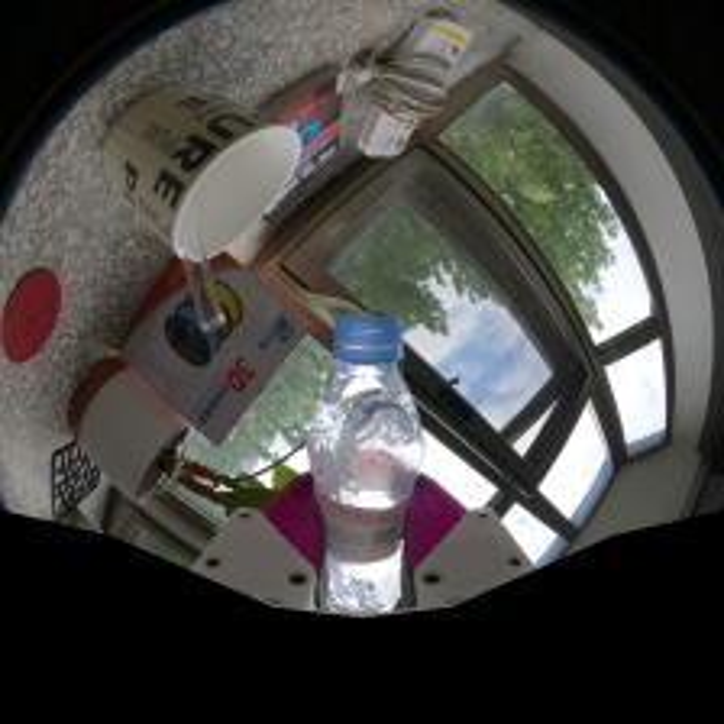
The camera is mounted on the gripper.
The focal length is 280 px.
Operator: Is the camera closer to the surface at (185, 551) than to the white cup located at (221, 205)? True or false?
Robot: false
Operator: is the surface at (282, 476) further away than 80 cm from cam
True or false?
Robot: false
